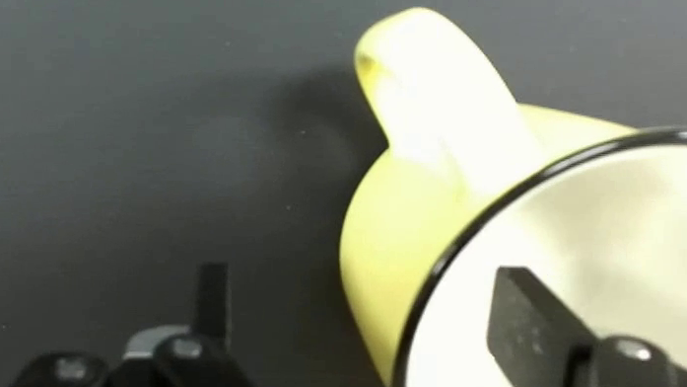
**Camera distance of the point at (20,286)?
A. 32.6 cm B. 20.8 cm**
B. 20.8 cm

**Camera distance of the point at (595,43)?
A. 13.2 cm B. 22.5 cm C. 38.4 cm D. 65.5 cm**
B. 22.5 cm

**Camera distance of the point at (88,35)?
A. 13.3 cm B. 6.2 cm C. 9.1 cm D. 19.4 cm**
D. 19.4 cm

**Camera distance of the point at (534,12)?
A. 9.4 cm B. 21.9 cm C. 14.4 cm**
B. 21.9 cm

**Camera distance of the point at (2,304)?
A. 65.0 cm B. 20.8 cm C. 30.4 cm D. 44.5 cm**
B. 20.8 cm

